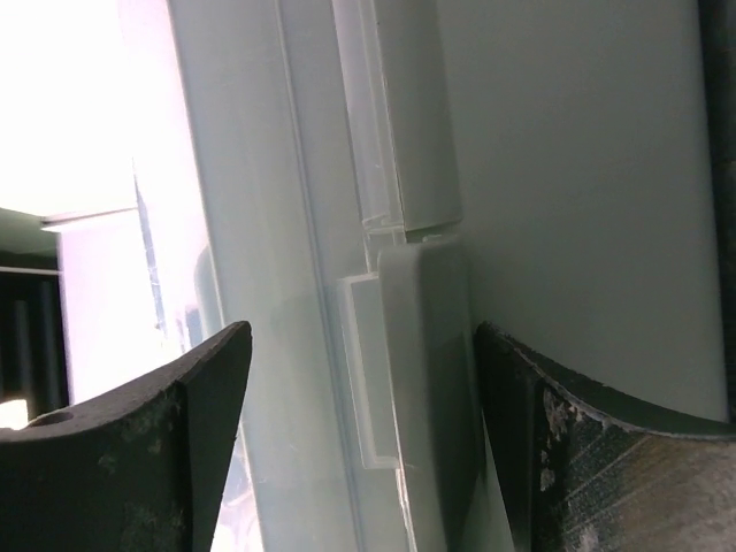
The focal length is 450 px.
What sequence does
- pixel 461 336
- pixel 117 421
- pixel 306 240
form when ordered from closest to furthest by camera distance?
pixel 117 421, pixel 461 336, pixel 306 240

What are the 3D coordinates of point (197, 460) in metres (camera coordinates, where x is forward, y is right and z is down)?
(0.100, -0.038, 0.041)

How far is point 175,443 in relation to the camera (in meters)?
0.09

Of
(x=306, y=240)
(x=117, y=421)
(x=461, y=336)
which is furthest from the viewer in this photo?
(x=306, y=240)

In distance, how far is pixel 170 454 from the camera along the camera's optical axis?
87mm

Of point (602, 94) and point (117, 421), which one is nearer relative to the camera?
point (117, 421)

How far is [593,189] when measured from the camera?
14.9cm

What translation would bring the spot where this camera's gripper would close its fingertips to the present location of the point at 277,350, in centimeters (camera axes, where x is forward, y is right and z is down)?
(4.3, -3.5, 1.3)

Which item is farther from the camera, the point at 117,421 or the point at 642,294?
the point at 642,294

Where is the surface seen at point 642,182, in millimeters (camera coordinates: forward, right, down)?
(148, 92, -32)

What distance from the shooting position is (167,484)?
0.280ft

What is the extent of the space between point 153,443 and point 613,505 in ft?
0.25

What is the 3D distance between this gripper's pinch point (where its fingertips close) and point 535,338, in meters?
0.06

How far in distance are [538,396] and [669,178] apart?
0.340 feet

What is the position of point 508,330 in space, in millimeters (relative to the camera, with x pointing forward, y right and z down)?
(154, 49, 18)

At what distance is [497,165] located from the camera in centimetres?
14.8

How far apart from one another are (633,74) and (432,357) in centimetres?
11.4

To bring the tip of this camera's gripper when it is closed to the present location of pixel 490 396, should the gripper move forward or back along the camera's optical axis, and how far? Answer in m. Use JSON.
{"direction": "back", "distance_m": 0.024}

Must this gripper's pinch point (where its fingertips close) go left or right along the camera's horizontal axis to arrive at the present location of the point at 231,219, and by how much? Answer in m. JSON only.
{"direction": "left", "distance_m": 0.053}

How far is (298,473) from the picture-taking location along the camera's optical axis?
0.20 meters

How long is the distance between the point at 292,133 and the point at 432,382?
0.11 metres

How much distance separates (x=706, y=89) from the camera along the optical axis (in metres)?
0.15

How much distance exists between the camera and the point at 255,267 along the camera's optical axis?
0.614 ft

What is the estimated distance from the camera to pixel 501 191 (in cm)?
14.9

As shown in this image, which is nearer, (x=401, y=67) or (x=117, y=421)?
(x=117, y=421)

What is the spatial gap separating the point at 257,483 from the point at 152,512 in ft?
0.44

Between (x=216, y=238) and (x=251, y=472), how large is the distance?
0.11 m
